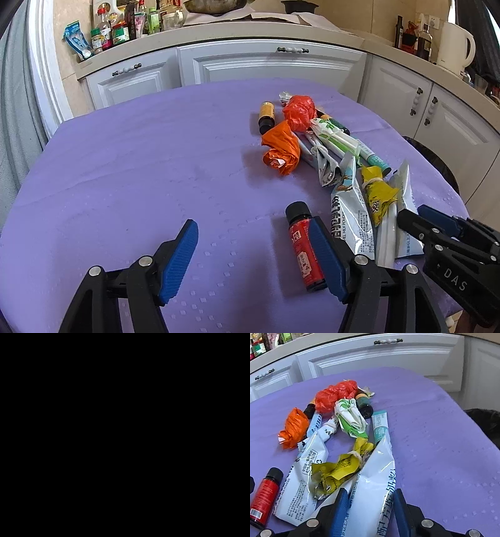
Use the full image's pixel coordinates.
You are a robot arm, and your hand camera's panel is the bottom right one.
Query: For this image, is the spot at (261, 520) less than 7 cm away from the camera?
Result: No
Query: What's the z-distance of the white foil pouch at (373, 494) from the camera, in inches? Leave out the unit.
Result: 4.5
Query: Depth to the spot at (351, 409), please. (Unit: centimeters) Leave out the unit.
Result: 21.5
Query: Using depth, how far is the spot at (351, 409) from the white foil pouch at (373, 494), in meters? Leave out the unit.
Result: 0.131
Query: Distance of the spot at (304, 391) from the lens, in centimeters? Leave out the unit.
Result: 38.9
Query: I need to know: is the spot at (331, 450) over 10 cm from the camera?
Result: Yes
